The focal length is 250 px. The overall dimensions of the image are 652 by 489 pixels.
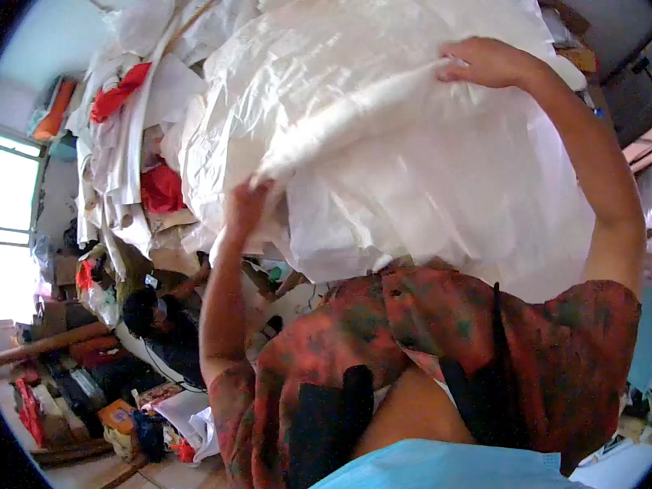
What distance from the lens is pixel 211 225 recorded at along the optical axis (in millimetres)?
572

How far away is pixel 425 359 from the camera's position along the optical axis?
0.191 m

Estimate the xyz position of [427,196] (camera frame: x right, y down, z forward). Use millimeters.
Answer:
(157, -74, 361)

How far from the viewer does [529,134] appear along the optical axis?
0.999ft

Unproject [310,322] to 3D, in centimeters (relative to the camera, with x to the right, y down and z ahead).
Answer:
(-2.1, 10.0, 31.1)

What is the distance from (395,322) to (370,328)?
27 mm

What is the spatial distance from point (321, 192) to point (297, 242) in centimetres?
10.0

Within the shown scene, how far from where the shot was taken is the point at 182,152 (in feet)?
1.647

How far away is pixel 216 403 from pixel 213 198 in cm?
40.5

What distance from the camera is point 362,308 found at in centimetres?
29.3

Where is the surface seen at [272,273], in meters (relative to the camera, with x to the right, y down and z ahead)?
(-0.259, 0.141, 1.196)

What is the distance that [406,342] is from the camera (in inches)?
8.77

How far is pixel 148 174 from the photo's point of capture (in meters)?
0.637

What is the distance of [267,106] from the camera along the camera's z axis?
350 mm

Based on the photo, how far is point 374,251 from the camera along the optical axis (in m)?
0.400
